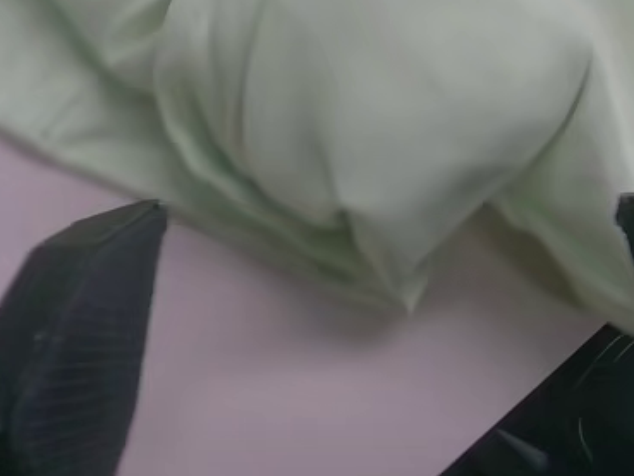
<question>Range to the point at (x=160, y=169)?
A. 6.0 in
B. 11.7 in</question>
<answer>A</answer>
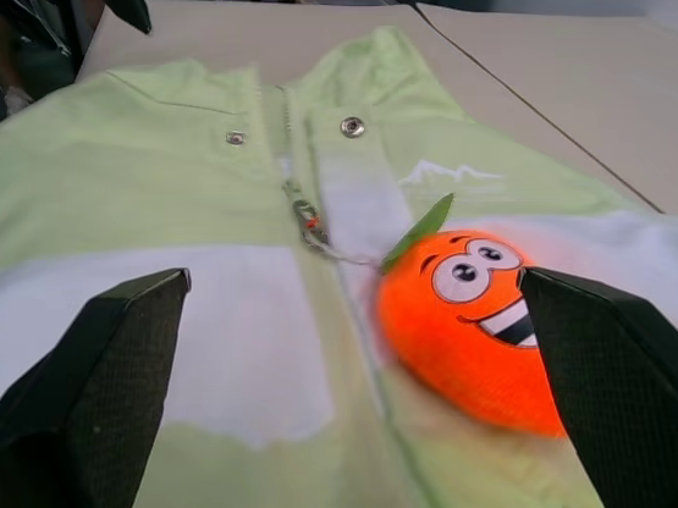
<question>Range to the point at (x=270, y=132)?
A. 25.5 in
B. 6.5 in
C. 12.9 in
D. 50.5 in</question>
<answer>C</answer>
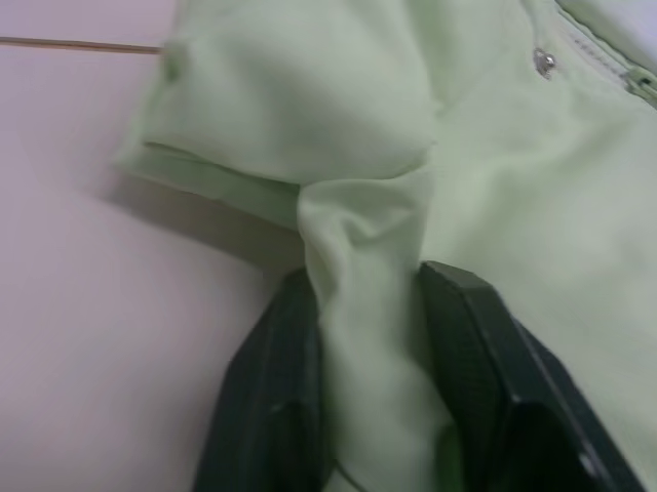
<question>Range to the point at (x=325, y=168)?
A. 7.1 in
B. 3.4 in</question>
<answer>B</answer>
